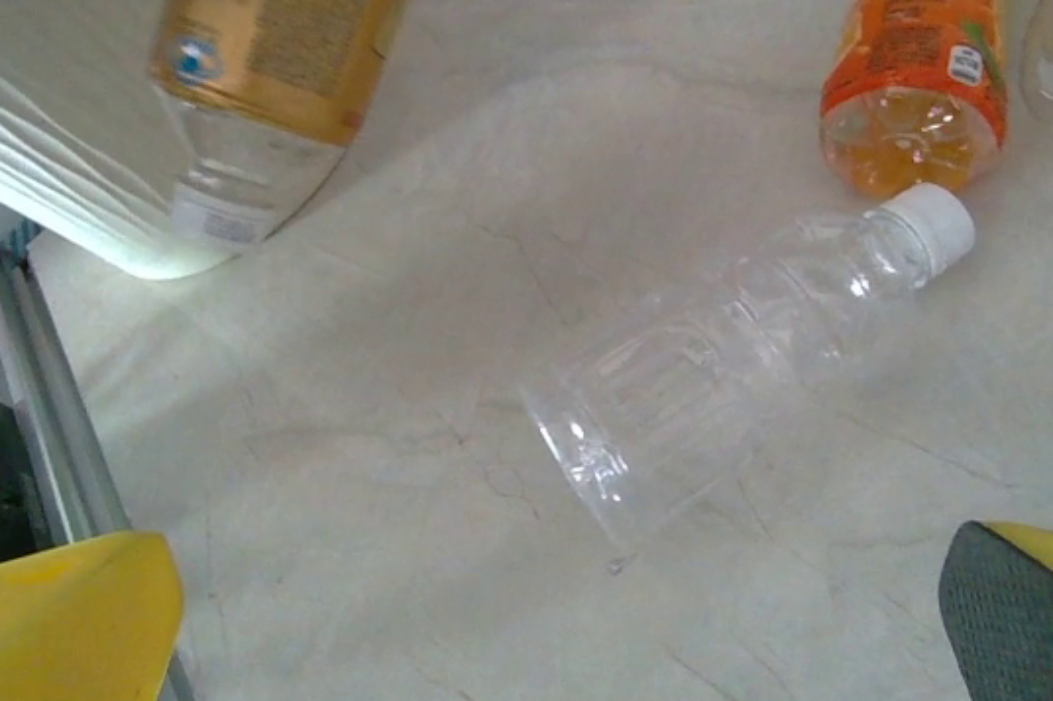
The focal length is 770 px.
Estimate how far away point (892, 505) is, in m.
0.25
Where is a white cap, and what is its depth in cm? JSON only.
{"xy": [932, 211], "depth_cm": 26.0}
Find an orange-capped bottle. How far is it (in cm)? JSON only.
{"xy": [914, 107], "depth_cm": 26.0}
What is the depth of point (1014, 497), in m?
0.23
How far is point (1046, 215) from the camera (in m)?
0.28
